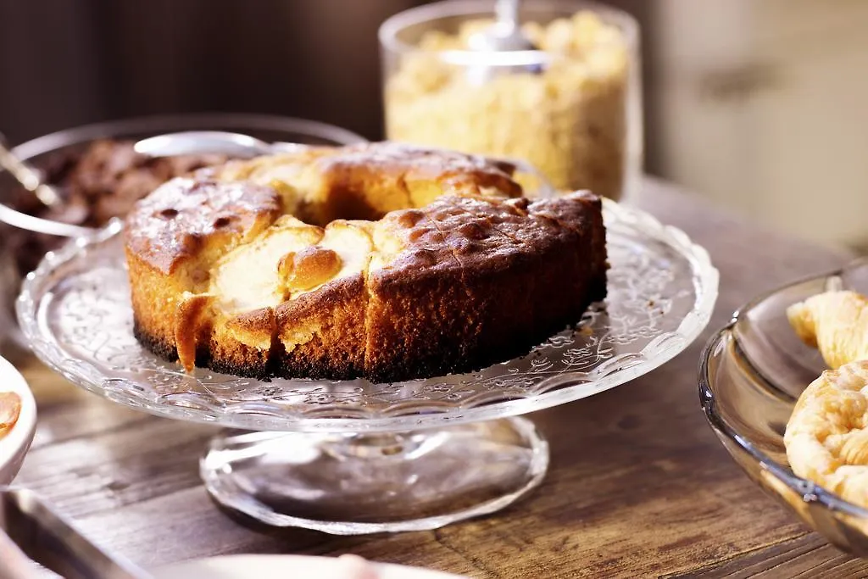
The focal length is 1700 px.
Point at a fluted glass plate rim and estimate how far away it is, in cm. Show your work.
Position in the image: (386, 424)
Edge pixels: (58, 371), (698, 335)
Apparent size = √((698 - 58)² + (371 - 335)²) = 641 px
Real size ≈ 28.3 cm
Distance from the camera = focal length × real size / apparent size = 1700 × 28.3 / 641 = 75.1 cm
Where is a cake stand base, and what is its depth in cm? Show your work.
Position in the image: (376, 476)
Edge pixels: (205, 483), (546, 468)
Apparent size = √((546 - 205)² + (483 - 468)²) = 341 px
Real size ≈ 16.5 cm
Distance from the camera = focal length × real size / apparent size = 1700 × 16.5 / 341 = 82.3 cm
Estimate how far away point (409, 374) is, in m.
0.764
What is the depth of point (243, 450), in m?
0.855
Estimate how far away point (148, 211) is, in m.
0.826
